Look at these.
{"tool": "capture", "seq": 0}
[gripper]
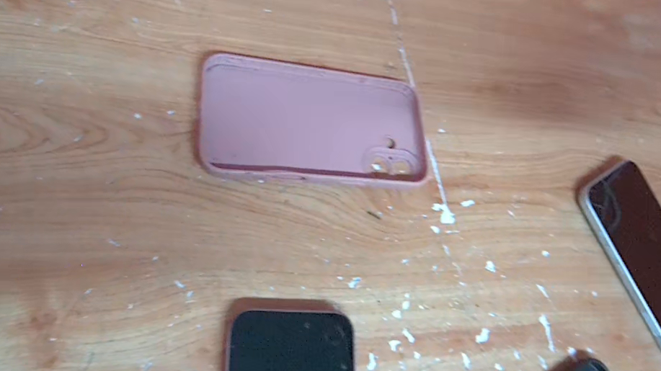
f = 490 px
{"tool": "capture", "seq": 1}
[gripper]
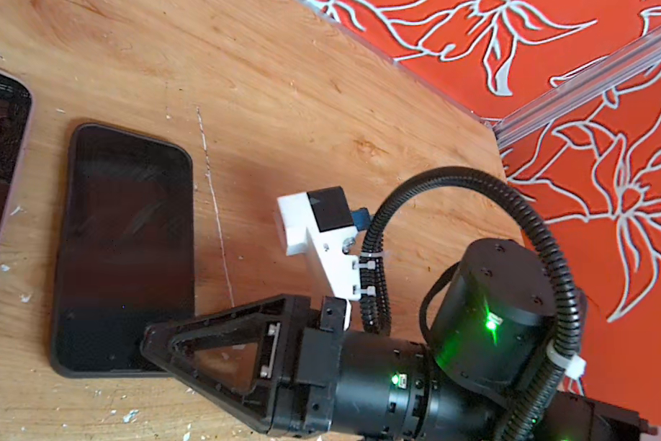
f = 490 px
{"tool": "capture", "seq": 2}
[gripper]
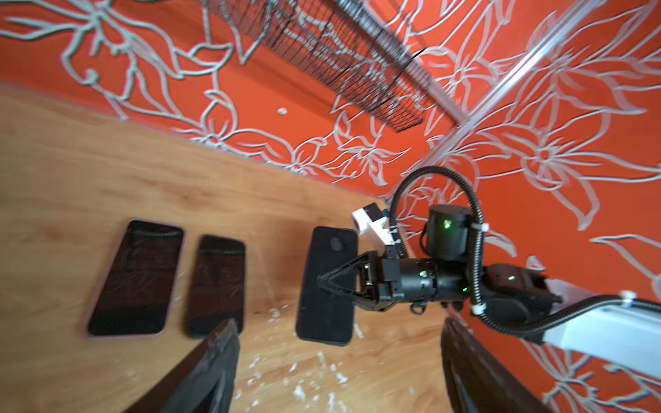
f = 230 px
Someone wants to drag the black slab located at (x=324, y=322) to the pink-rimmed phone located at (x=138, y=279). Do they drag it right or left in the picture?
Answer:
left
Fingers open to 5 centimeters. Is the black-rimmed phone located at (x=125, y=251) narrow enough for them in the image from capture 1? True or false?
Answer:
false
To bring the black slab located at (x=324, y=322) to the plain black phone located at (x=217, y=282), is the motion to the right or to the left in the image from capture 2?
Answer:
left
